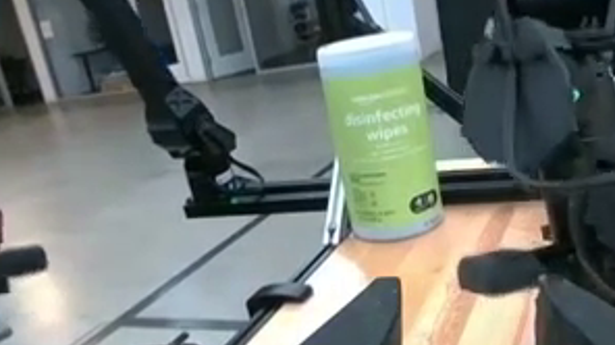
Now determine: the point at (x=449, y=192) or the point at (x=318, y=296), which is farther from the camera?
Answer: the point at (x=449, y=192)
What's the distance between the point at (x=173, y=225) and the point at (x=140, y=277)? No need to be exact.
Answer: 0.6 m
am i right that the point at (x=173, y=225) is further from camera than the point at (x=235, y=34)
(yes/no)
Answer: no
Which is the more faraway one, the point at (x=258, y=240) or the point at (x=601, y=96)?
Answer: the point at (x=258, y=240)
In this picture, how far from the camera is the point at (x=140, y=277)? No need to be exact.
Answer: 3.1 m
